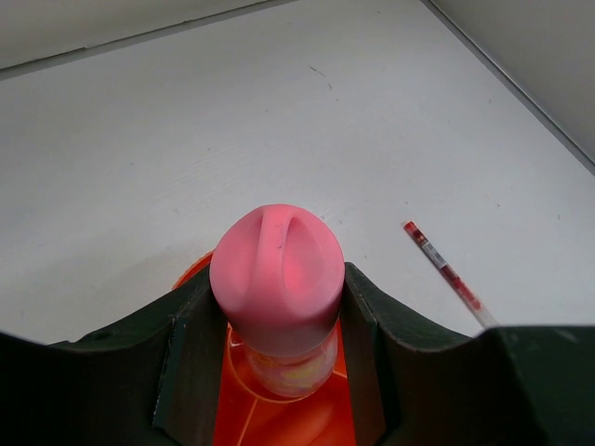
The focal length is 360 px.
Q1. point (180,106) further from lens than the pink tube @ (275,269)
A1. Yes

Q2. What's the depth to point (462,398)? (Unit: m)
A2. About 0.044 m

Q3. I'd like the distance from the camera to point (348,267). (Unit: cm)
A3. About 13.3 cm

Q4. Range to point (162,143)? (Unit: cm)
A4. About 36.7 cm

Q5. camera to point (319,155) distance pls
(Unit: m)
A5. About 0.405 m

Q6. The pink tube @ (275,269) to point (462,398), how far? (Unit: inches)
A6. About 2.9 in

